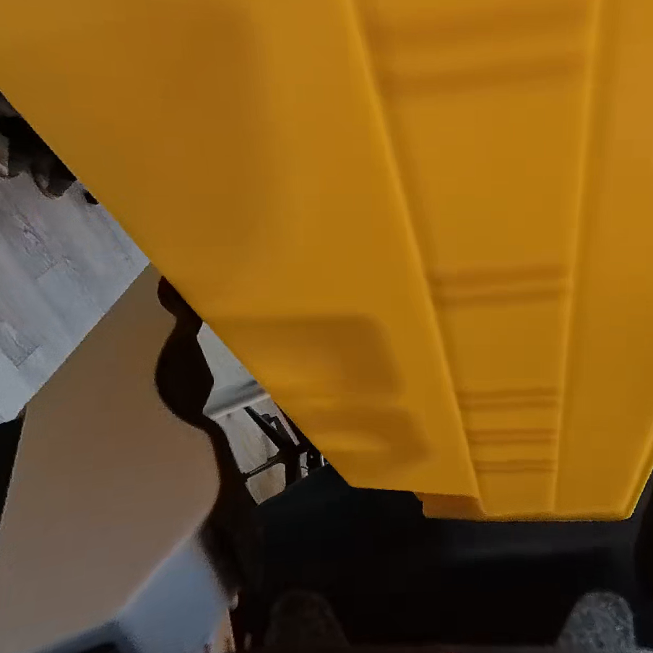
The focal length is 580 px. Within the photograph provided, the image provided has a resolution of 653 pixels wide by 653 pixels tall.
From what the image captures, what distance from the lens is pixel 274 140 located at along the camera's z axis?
0.246 feet

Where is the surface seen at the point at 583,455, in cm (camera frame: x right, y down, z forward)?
(6.2, 3.1, 13.0)

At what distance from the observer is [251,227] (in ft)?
0.292

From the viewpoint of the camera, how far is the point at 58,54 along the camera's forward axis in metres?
0.072

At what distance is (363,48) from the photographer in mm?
62

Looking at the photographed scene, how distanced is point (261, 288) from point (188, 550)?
4.3 cm

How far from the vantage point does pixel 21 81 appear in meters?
0.077

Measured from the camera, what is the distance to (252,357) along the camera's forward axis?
119mm

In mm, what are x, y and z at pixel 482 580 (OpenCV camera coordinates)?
(48, 76, 172)

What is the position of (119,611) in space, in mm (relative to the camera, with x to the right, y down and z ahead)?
(-19, 29, 67)

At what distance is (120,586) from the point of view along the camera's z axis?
7.0 cm

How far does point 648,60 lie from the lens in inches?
2.15

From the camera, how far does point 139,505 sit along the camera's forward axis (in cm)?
7.9
